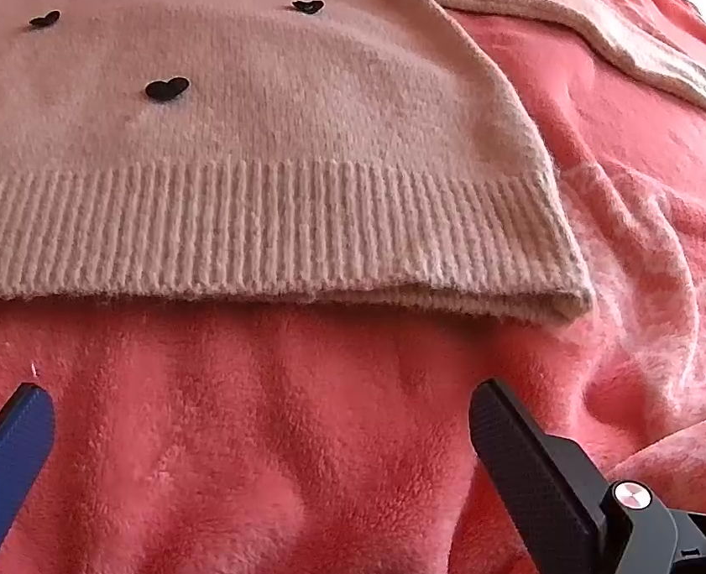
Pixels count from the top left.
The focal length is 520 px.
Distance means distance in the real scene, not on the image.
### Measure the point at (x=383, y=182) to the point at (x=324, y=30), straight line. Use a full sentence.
The distance from the point at (x=383, y=182) to the point at (x=324, y=30) is 12.5 cm.

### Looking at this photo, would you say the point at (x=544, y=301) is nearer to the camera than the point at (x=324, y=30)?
Yep

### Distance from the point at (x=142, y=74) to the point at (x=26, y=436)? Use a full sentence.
The vector from the point at (x=26, y=436) to the point at (x=142, y=74) has a length of 20.1 cm.

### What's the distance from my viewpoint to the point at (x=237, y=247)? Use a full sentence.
The z-distance from the camera to the point at (x=237, y=247) is 17.8 cm.

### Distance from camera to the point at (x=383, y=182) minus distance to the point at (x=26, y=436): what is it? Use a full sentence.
The point at (x=383, y=182) is farther from the camera than the point at (x=26, y=436) by 11.8 cm.

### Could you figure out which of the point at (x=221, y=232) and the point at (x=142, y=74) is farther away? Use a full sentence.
Between the point at (x=221, y=232) and the point at (x=142, y=74), the greater distance from the camera belongs to the point at (x=142, y=74).

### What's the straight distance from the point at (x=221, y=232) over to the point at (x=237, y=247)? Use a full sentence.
The vector from the point at (x=221, y=232) to the point at (x=237, y=247) has a length of 0.9 cm.

